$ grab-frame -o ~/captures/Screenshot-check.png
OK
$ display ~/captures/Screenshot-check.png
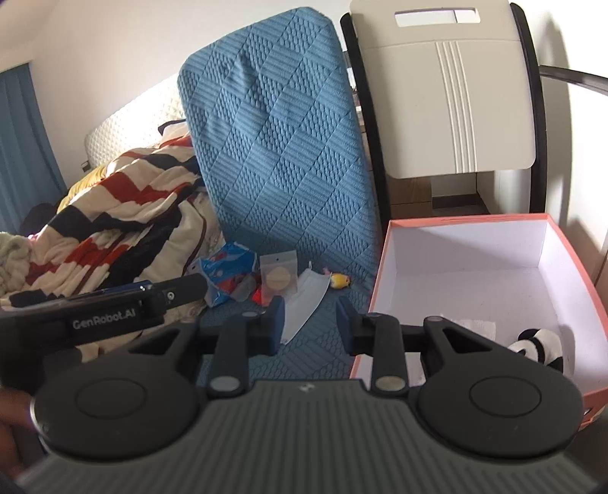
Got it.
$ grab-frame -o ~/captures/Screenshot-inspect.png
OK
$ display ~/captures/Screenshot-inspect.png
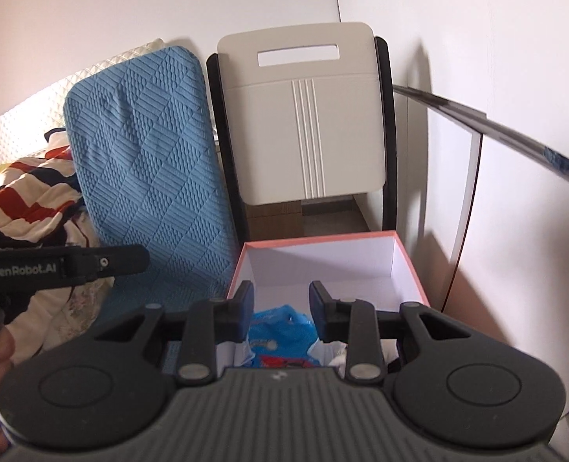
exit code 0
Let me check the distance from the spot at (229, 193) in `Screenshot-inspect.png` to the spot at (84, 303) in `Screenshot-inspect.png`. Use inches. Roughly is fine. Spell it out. seventeen inches
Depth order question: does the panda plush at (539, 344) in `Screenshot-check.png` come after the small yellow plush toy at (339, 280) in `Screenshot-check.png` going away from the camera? no
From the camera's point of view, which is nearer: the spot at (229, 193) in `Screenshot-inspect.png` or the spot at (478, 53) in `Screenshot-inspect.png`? the spot at (478, 53) in `Screenshot-inspect.png`
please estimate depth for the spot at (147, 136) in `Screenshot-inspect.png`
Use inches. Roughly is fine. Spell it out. nineteen inches
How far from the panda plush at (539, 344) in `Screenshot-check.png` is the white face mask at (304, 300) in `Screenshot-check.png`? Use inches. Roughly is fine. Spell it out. sixteen inches
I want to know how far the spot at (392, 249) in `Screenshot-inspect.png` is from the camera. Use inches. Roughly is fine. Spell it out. twenty-one inches
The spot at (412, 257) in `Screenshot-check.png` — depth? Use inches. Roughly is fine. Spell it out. nineteen inches
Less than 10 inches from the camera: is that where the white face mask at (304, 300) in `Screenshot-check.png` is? no
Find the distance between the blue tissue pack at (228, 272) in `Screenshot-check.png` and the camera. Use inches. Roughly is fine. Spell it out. twenty-two inches
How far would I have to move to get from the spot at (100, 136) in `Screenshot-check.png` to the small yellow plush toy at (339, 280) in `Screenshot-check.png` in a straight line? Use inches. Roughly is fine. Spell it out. eighty-two inches
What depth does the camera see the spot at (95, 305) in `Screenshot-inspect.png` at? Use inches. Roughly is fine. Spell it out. twenty-two inches
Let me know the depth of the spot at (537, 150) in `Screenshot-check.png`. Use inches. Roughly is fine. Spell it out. fourteen inches
